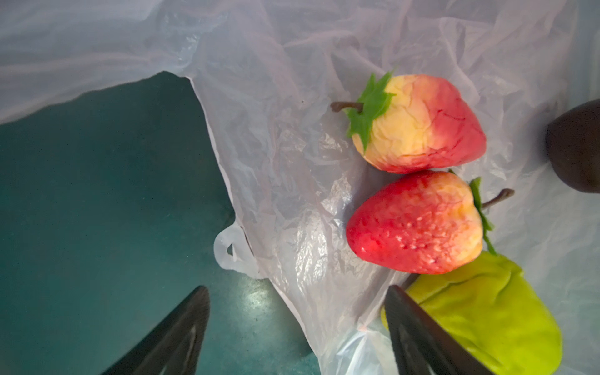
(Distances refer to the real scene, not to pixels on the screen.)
[INFO] distance the spot at 442,321 to the spot at 70,167: 24.0 cm
[INFO] the spot at 442,321 distance to camera: 12.9 cm
[INFO] measured distance the spot at 202,140 to the spot at 323,54: 8.8 cm
[INFO] which farther the spot at 110,51 vs the spot at 311,354: the spot at 311,354
[INFO] depth to the spot at 323,54: 12.6 cm
[INFO] the spot at 70,167 depth: 12.4 cm
[INFO] distance between the spot at 284,98 and the spot at 311,354: 18.0 cm
[INFO] sensor-to-spot at 284,98 distance: 12.8 cm
